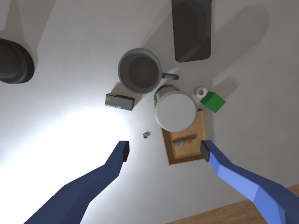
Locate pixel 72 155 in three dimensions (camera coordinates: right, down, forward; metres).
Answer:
(-0.215, 0.125, 0.358)

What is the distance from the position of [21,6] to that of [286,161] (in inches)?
29.29

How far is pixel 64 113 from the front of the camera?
32.1cm

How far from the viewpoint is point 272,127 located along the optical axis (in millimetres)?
313

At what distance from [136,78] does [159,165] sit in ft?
0.831

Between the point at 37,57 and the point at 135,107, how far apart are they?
0.242 meters

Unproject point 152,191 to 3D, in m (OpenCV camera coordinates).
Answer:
(0.011, 0.253, 0.389)

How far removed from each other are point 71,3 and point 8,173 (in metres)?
0.497

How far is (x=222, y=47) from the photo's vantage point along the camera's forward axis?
265 millimetres

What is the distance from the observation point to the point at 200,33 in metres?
0.251

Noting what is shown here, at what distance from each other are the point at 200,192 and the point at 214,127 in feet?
0.747

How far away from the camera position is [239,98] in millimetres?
295

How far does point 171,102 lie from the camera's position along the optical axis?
7.07 inches

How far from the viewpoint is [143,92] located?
221 mm

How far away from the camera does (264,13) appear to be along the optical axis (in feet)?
0.801

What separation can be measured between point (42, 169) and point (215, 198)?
0.540 metres

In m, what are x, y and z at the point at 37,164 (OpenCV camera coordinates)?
(-0.323, 0.154, 0.371)

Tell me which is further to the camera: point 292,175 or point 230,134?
point 292,175

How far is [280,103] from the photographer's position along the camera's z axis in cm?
29.5

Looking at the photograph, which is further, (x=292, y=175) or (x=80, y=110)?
(x=292, y=175)
